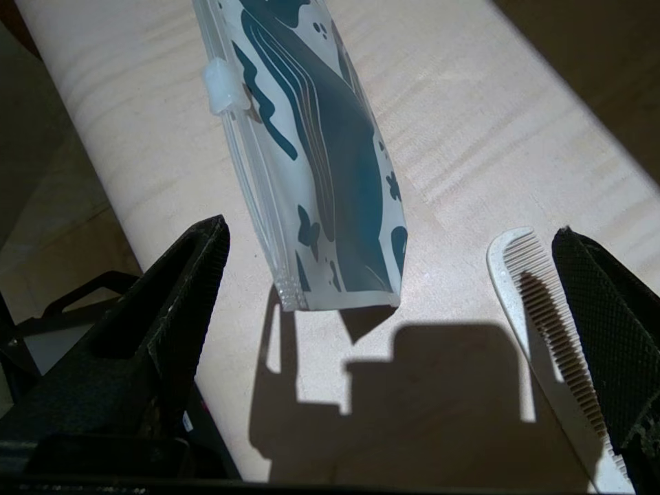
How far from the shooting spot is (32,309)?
1.125 meters

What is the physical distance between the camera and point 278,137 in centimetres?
11.5

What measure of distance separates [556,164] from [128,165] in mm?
199

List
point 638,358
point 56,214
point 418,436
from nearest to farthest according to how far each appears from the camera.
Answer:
1. point 638,358
2. point 418,436
3. point 56,214

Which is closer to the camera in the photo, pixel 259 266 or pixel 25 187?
pixel 259 266

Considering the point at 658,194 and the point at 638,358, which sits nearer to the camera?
the point at 638,358

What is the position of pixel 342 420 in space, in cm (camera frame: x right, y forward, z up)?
(0.5, 17.4, -6.8)

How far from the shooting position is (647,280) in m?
0.165

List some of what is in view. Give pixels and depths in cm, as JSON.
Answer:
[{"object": "bag", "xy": [319, 172], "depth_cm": 12.9}, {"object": "off-white comb", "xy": [533, 310], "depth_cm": 16.9}]

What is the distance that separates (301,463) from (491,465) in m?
0.072

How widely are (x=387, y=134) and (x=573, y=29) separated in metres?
0.100

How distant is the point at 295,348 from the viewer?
0.184m

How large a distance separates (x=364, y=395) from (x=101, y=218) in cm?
117.1

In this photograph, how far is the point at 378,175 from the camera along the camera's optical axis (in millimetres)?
176

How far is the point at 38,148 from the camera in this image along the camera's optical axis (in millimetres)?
1258

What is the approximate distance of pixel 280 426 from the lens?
17.9 centimetres

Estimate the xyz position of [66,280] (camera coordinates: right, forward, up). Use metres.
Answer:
(-0.653, 1.131, -0.081)

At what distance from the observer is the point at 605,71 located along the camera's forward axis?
7.42 inches
